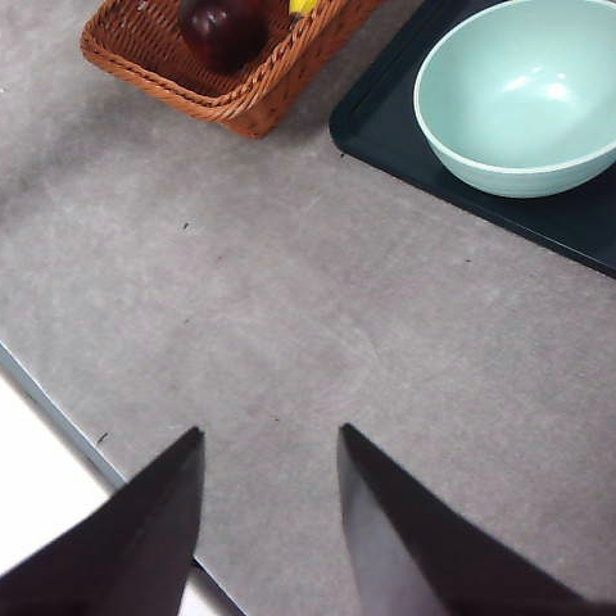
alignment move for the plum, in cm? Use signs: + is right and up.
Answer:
[-3.5, 10.8]
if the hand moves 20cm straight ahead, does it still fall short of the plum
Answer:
Yep.
